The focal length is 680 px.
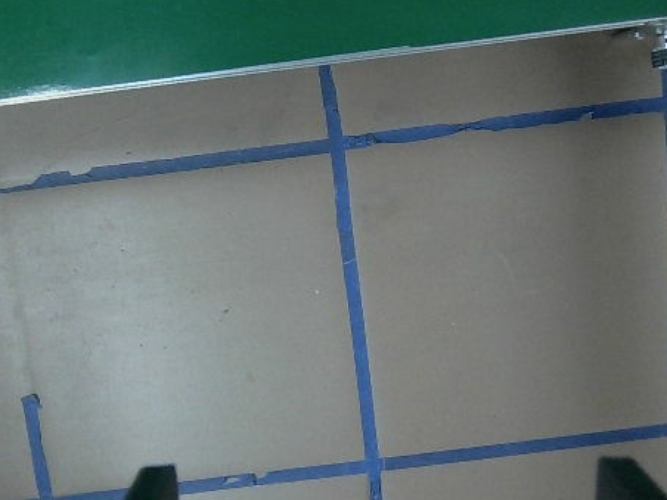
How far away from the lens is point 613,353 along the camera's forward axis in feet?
1.674

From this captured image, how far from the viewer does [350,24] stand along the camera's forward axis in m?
0.402

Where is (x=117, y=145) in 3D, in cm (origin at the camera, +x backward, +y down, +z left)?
(-48.4, -7.5, 15.4)

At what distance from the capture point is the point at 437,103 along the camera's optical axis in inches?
18.99

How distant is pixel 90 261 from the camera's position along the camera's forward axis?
0.496 meters

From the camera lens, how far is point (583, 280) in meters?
0.502

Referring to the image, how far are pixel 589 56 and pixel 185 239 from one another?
0.317m

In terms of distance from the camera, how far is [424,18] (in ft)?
1.321

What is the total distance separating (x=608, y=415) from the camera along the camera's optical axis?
1.697ft

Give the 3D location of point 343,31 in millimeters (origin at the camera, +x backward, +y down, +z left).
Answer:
(-403, -130, -6)

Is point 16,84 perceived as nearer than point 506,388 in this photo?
Yes

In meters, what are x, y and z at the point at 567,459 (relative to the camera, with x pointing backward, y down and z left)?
(-0.522, 0.159, -0.177)

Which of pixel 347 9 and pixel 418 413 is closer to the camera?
pixel 347 9

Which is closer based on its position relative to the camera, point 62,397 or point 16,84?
point 16,84

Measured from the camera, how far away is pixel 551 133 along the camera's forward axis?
1.595ft

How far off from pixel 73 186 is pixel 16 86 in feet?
0.325

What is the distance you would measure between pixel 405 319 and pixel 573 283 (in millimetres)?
126

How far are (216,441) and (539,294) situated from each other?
264 millimetres

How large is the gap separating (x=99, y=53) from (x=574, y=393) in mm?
406

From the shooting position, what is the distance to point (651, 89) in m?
0.482

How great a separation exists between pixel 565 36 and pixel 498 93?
6.2 cm
